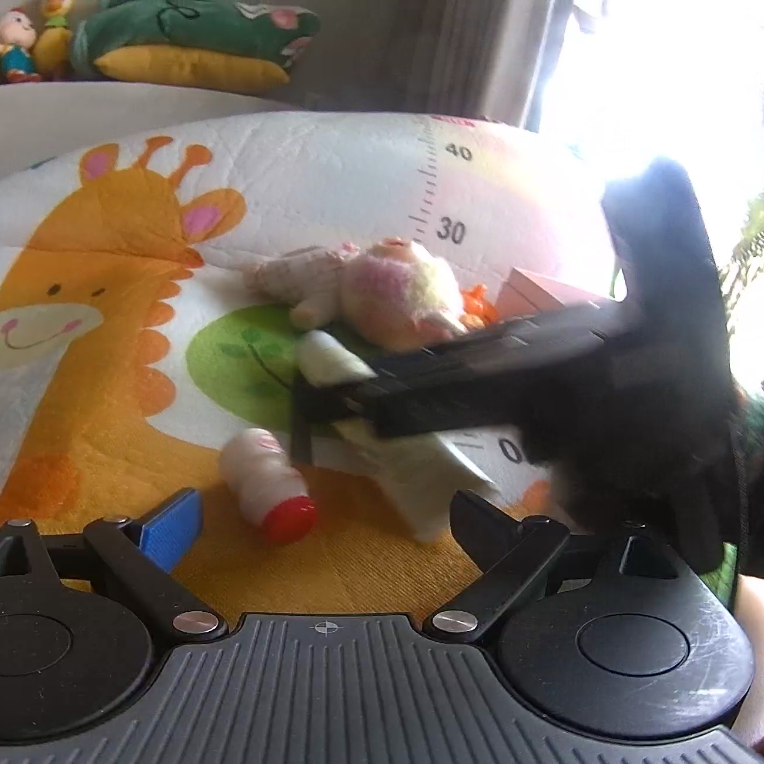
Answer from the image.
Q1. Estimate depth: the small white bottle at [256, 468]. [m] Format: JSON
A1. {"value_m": 0.156}

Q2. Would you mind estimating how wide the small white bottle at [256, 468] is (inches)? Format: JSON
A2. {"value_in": 1.0}

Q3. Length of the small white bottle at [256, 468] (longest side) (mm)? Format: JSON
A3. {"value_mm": 46}

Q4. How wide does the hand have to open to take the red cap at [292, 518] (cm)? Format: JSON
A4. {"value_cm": 2.1}

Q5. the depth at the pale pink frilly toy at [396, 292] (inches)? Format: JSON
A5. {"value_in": 10.8}

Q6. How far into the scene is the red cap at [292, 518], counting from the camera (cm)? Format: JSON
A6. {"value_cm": 14.8}

